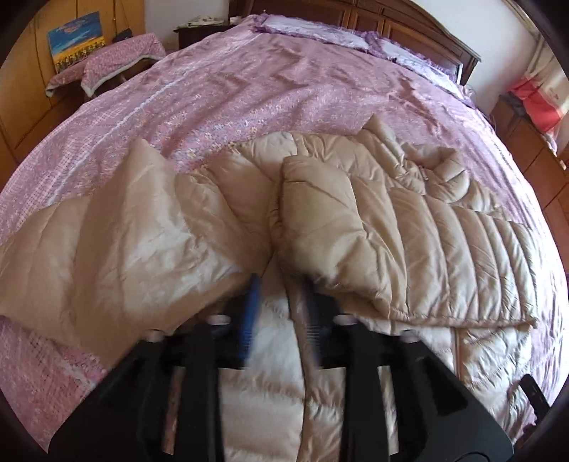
Operator: In this picture, how far from the camera is the pink bedspread located at (248, 99)? Use cm. No need to be exact. Digits only.
Robot: 30
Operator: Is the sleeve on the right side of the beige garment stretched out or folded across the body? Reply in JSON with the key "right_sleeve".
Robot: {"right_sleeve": "folded across the body"}
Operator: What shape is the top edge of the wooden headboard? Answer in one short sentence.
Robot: Its top edge is curved, sloping down towards the right.
Operator: How far apart, point to point, are the point at (463, 160) and the pink bedspread located at (248, 99)? Use cm. No need to be exact. Digits only.
Robot: 35
Operator: Which has the lower depth value, the point at (99, 288) or the point at (333, 138)?
Robot: point at (99, 288)
Operator: The point at (344, 210) to the point at (323, 81), how far? Use cm. No need to be exact. Digits only.
Robot: 43
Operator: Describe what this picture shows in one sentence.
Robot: A shiny beige padded garment lies on a bed with a pink cover, one sleeve stretched out to the left, with dark gripper fingers in the foreground and a wooden headboard behind.
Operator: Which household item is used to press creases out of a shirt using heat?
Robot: An iron
